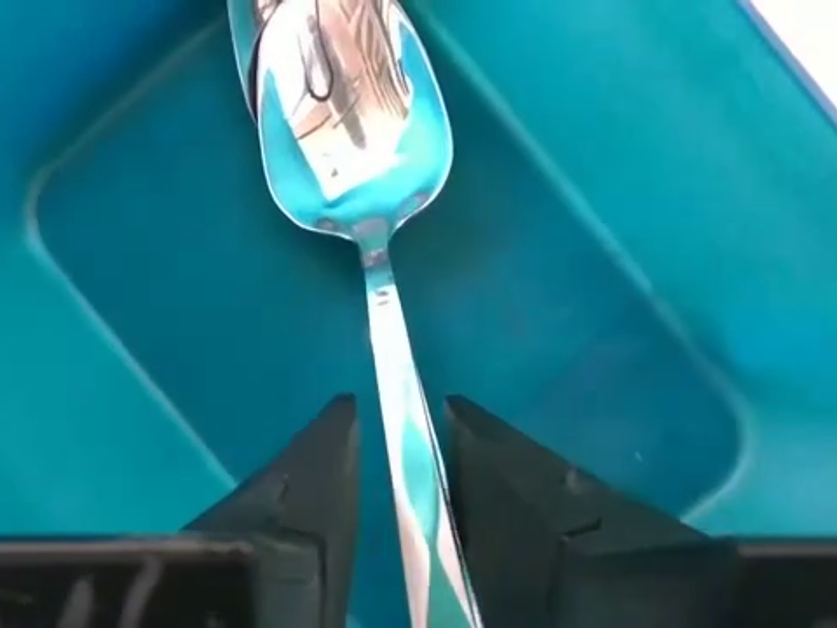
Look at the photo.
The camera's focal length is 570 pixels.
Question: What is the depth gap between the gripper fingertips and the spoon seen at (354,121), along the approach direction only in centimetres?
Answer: 1.7 cm

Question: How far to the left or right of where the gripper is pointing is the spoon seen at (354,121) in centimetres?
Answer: 0.9 cm left

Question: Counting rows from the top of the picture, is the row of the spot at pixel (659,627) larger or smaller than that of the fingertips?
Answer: larger

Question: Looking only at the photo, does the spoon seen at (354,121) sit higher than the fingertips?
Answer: yes

